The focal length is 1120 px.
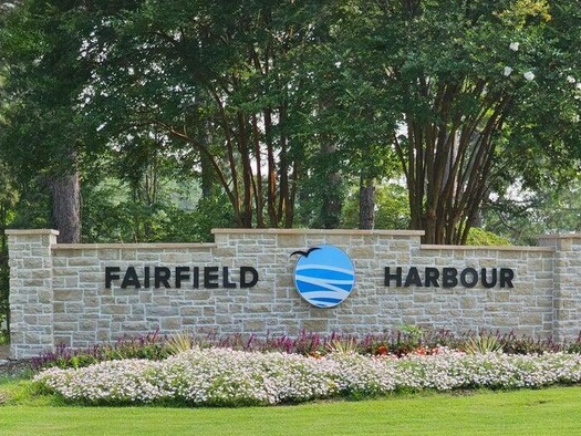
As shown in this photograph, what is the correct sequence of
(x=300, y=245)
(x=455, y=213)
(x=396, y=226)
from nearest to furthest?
(x=300, y=245), (x=455, y=213), (x=396, y=226)

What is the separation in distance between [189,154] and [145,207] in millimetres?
3087

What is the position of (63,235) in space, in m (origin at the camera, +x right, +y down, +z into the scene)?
(-5.47, 0.41, 27.20)

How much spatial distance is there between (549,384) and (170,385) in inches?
200

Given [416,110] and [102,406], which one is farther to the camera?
[416,110]

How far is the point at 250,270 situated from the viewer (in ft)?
58.1

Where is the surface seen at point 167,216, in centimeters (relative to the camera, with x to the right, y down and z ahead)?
(-347, -5, 3185)

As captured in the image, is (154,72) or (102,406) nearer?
(102,406)

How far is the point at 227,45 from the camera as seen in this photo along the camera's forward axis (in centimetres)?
2174

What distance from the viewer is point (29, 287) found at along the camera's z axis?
17.3 m

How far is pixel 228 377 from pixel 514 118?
30.5 ft

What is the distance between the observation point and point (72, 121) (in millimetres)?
21702

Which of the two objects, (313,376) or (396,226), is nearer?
(313,376)

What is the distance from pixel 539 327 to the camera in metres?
18.7

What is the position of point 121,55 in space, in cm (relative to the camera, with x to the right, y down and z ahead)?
(-329, -315, 2193)

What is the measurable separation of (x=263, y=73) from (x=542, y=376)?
993 cm

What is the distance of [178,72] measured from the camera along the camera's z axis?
22037mm

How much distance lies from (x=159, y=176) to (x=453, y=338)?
75.1 ft

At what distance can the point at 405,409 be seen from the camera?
40.0ft

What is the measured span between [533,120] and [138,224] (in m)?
15.5

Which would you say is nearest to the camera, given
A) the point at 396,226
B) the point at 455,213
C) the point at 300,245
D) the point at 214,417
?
the point at 214,417

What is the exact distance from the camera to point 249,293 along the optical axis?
17.7 meters

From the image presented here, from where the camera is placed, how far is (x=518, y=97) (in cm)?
1869
